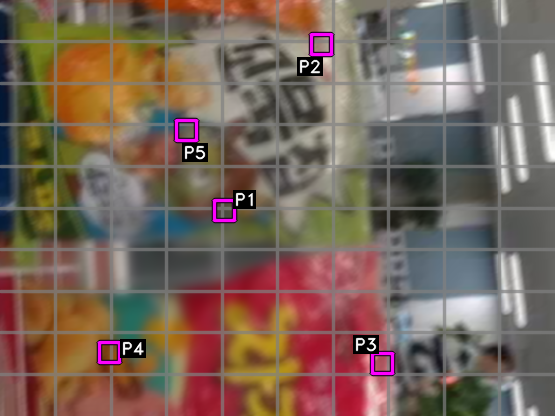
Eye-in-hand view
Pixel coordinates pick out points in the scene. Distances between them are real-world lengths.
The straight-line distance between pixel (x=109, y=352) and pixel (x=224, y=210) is 10 cm.
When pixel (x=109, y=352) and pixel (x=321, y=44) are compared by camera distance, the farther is pixel (x=321, y=44).
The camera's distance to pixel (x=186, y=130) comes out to 40 cm.
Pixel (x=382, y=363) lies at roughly 41 cm from the camera.
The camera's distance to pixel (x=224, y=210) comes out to 41 cm.
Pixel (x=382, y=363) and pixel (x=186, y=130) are 18 cm apart.
